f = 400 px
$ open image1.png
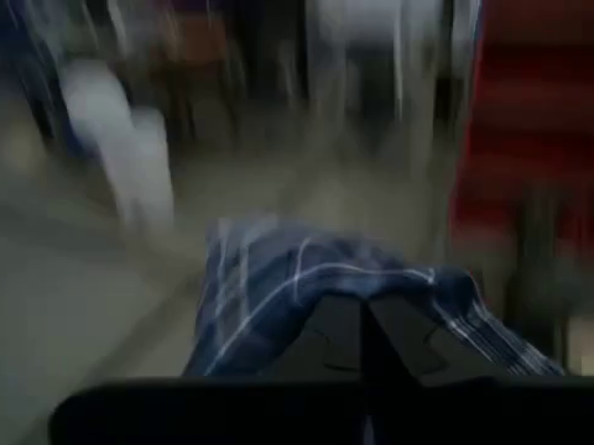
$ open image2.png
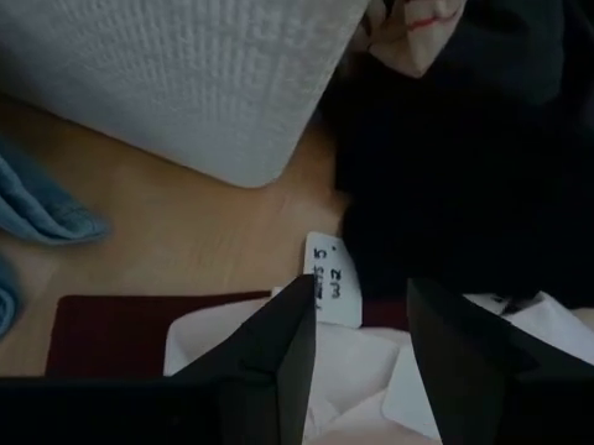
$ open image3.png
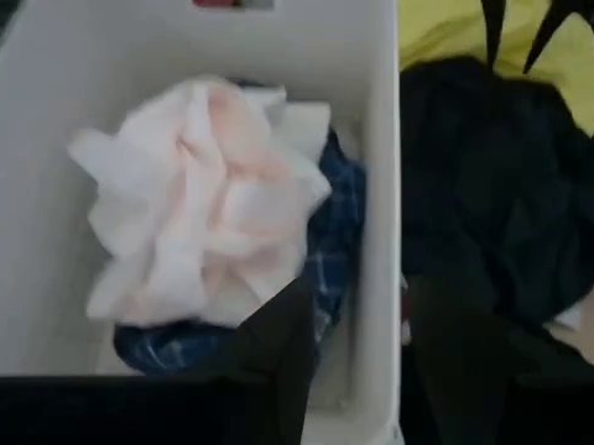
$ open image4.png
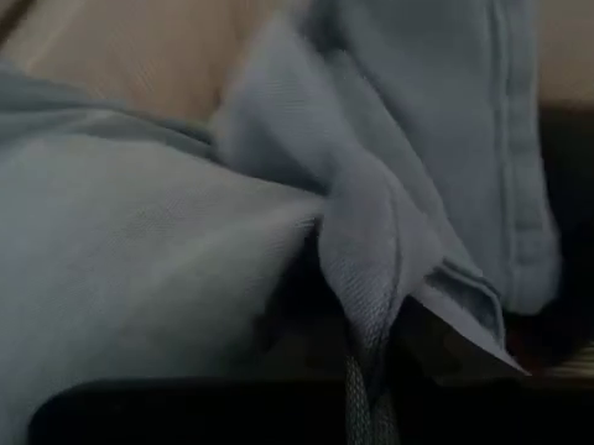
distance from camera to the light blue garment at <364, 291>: 8.5 cm
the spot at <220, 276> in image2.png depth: 21.1 cm
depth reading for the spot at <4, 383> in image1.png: 164.3 cm
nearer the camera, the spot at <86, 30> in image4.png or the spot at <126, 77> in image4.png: the spot at <86, 30> in image4.png
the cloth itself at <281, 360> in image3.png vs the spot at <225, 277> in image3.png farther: the spot at <225, 277> in image3.png
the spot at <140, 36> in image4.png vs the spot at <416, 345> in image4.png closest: the spot at <416, 345> in image4.png
